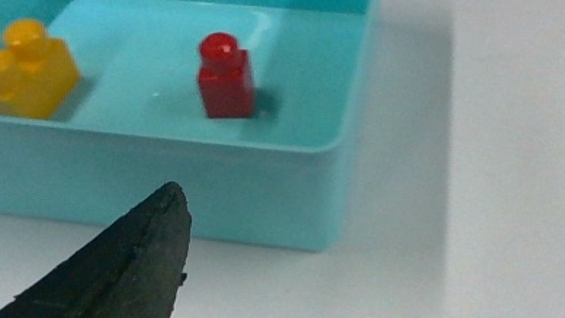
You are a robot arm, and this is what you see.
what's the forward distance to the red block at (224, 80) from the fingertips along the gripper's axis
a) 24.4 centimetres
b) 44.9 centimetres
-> a) 24.4 centimetres
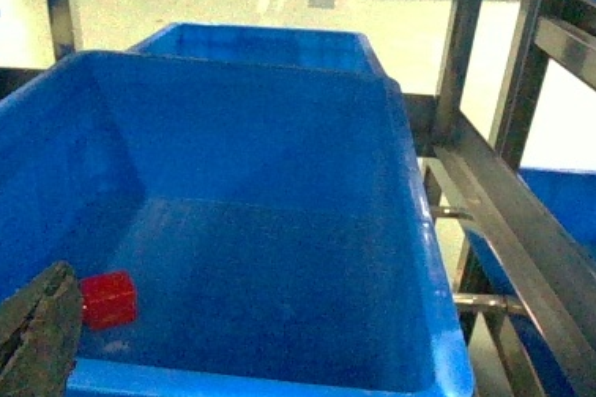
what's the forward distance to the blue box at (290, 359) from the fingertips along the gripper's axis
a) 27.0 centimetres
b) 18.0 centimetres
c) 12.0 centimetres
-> a) 27.0 centimetres
